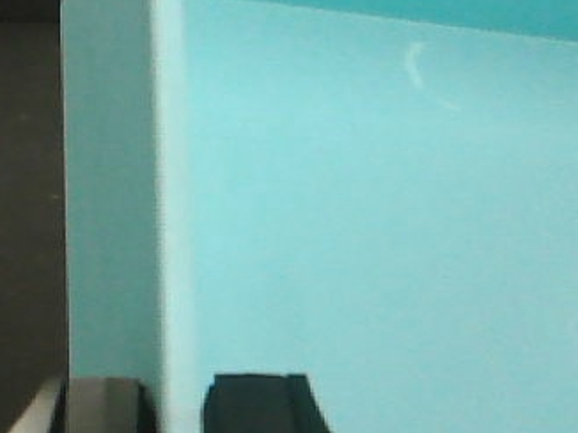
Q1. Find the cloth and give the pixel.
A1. I can't spot any cloth.

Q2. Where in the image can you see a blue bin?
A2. 449,329

